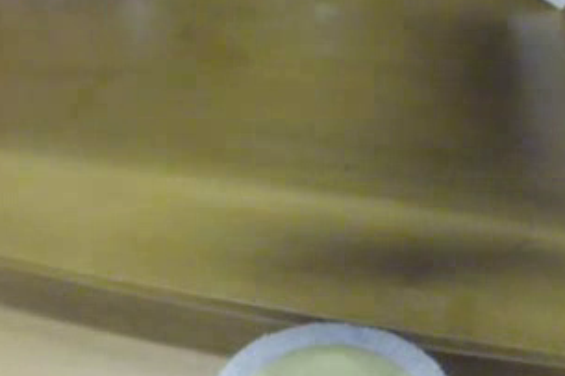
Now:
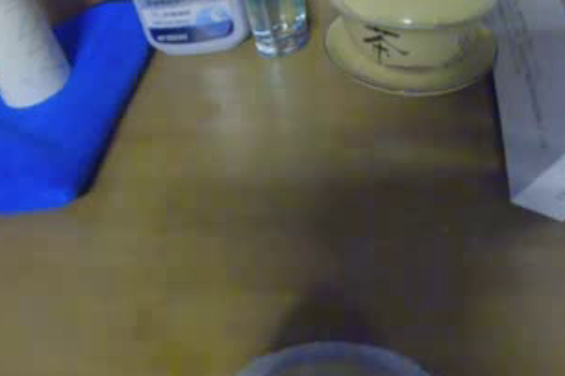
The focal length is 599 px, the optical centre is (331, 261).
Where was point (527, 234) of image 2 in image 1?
[525, 16]
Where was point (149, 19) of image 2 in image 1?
out of view
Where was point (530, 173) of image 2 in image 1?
out of view
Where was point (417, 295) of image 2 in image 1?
[427, 37]
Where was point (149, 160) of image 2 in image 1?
out of view
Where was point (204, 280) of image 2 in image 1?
[243, 16]
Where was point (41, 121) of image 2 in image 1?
out of view
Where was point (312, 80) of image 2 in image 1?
out of view
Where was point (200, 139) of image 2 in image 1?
out of view
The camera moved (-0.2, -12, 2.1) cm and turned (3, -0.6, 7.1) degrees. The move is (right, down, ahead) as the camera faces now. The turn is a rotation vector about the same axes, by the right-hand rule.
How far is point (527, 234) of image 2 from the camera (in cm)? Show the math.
Same point in image 1: (525, 16)
Lens distortion: too large to triangulate
Estimated depth ≈ 24.1 cm
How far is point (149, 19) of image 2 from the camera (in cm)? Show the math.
Same point in image 1: out of view, so can't triangulate
Estimated depth ≈ 29.3 cm
